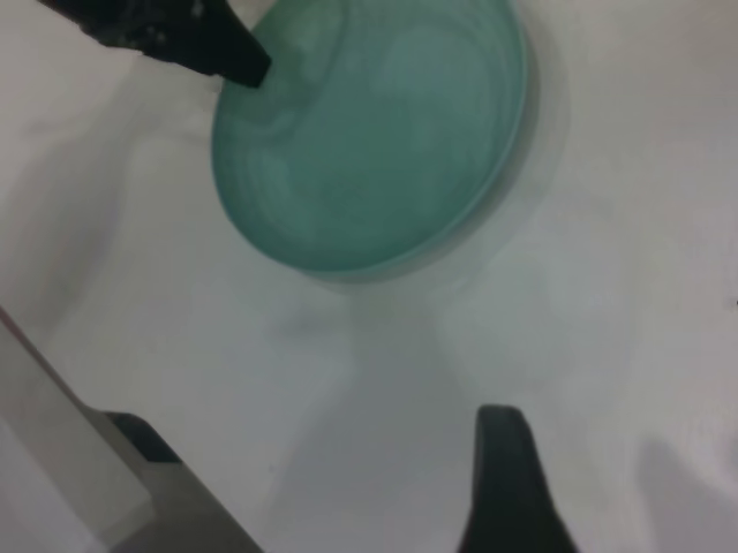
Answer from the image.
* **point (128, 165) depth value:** 50.2 centimeters
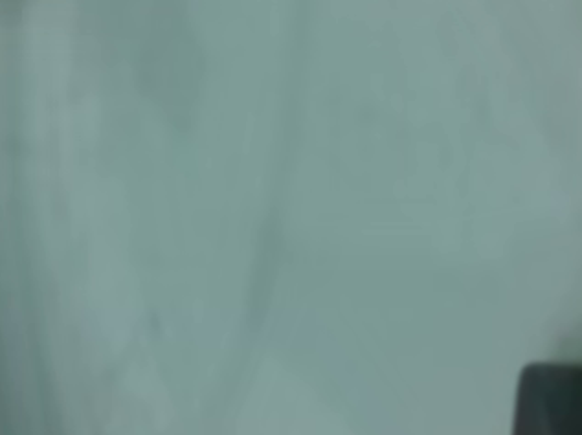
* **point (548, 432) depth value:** 11.3 centimeters
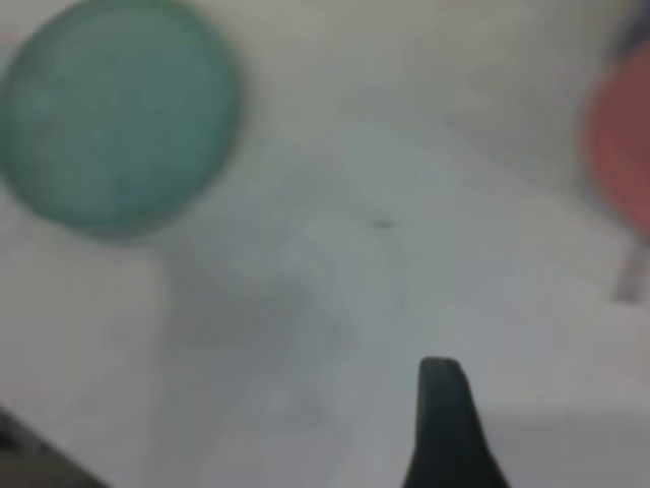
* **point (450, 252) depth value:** 40.0 centimeters
